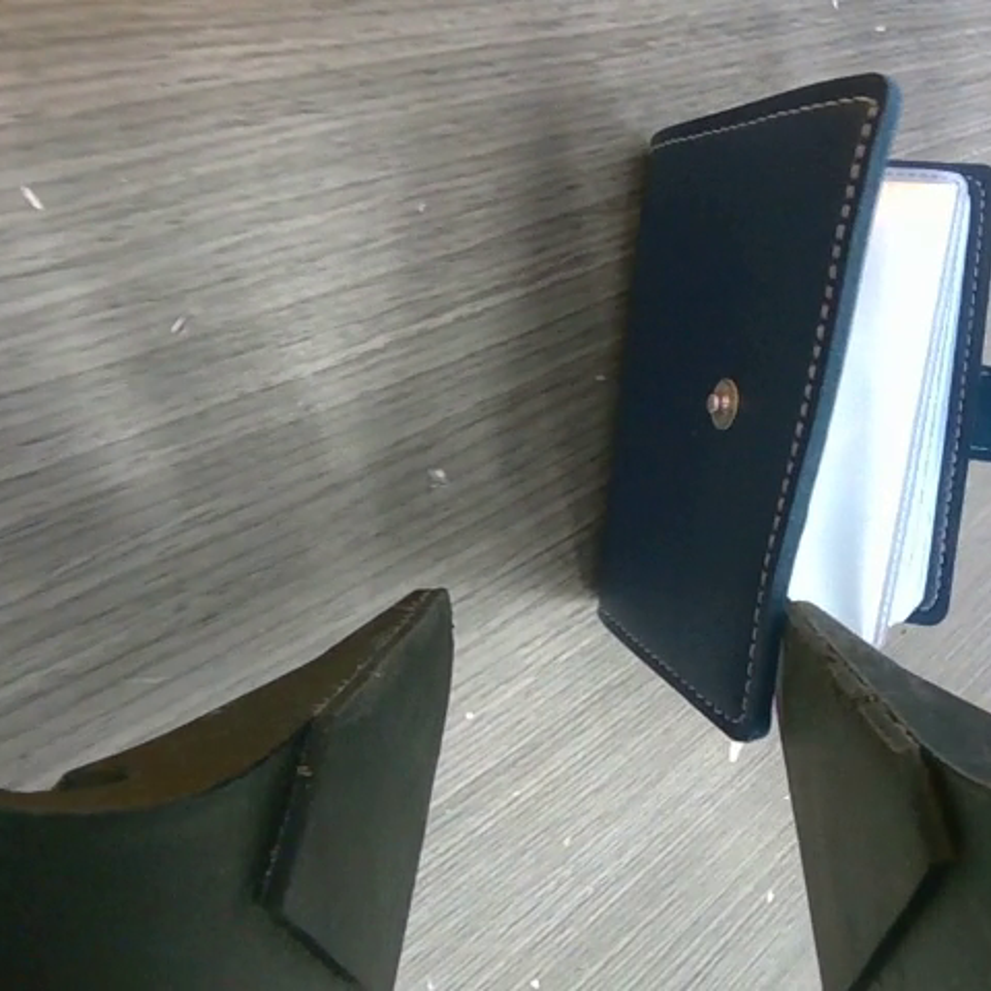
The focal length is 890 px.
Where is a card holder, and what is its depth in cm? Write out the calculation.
Location: (814, 246)
Edge pixels: (759, 736), (833, 82)
Apparent size = sqrt((833 - 759)^2 + (736 - 82)^2) = 658 px
Actual size: about 10.8 cm
Distance = focal length * actual size / apparent size = 890 * 10.8 / 658 = 14.6 cm
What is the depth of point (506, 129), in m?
0.171
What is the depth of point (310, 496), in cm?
15.7
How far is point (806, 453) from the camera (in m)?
0.141
